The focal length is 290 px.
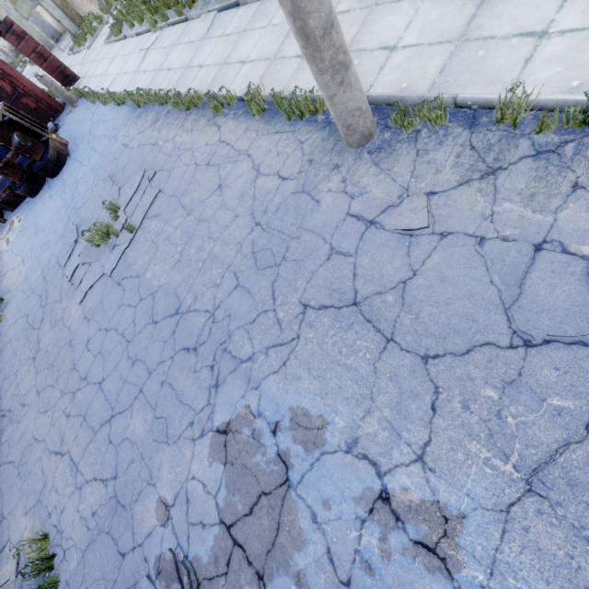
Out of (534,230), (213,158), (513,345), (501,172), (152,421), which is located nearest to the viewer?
(513,345)

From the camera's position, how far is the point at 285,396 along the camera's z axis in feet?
12.0

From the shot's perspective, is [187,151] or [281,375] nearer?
[281,375]

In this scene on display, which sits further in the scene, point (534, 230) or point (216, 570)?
point (216, 570)

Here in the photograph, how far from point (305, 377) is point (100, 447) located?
162 inches

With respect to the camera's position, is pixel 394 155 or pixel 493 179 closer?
pixel 493 179

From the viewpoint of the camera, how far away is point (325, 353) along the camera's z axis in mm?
3580

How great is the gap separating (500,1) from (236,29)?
6.61m

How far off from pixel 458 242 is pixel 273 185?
3.13 metres

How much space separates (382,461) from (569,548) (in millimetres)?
1377

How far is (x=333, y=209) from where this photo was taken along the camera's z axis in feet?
13.9

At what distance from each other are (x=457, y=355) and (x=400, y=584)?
2.05m

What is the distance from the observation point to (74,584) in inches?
173

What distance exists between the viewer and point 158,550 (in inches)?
152

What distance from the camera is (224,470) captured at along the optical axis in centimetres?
375

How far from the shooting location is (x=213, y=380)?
4.32 meters

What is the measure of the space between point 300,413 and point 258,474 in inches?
34.9

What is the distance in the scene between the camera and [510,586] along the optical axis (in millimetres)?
2219

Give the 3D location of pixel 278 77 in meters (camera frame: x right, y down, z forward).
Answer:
(-0.33, -4.49, 6.11)

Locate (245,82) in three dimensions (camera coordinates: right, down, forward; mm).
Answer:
(-1127, -4854, 6738)

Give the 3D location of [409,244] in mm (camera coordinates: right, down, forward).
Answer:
(1371, -595, 3496)

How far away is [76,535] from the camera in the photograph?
185 inches

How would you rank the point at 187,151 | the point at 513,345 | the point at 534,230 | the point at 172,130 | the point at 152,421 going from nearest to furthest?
the point at 513,345
the point at 534,230
the point at 152,421
the point at 187,151
the point at 172,130
